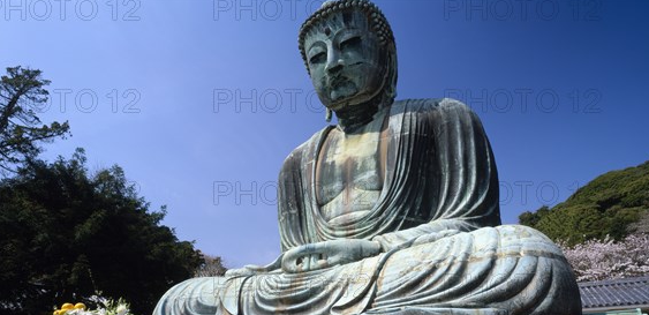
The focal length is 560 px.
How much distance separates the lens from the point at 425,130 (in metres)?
6.54

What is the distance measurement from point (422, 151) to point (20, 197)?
15875mm

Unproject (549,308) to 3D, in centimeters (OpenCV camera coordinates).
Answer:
(161, 108, 397)

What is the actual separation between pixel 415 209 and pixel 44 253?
14.7 m

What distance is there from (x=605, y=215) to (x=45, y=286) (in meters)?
24.9

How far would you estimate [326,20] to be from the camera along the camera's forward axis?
7.20 metres

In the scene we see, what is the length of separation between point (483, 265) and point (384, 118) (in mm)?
3075

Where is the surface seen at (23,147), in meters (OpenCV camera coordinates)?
(-10.04, -0.35, 18.60)

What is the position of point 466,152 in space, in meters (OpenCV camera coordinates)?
(1.59, -0.05, 6.24)

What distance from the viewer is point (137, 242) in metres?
19.2

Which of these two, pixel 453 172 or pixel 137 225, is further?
pixel 137 225

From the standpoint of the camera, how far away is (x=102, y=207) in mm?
19480

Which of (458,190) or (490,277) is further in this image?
(458,190)

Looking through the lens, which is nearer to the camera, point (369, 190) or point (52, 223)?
point (369, 190)

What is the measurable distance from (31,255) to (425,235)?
15.5 m

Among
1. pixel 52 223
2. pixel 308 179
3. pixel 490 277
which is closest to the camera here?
pixel 490 277

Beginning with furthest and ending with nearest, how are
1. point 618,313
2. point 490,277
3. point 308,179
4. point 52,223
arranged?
1. point 52,223
2. point 618,313
3. point 308,179
4. point 490,277

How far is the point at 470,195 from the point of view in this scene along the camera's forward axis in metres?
5.86

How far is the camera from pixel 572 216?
91.0 ft

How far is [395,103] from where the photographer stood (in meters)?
7.11

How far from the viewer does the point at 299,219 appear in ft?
23.3

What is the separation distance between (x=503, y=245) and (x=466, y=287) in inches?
18.2

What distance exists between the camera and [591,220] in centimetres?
2710
